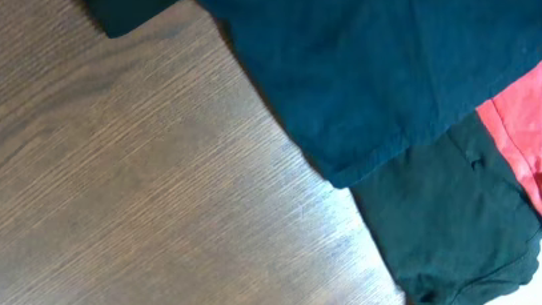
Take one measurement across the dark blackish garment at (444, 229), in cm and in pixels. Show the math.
True size ≈ 11.9 cm
Opposite edges: (386, 264), (519, 185)
Size in the image = sqrt((519 - 386)^2 + (264 - 185)^2) = 155 px
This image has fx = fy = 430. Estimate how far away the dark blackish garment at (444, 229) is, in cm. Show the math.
Distance from the camera = focal length * true size / size in the image = 430 * 11.9 / 155 = 33.0 cm
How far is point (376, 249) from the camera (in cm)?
34.9
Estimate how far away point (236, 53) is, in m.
0.265
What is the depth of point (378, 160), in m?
0.299
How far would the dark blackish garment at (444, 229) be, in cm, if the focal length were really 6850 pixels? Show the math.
Distance from the camera = focal length * true size / size in the image = 6850 * 11.9 / 155 = 525.9 cm
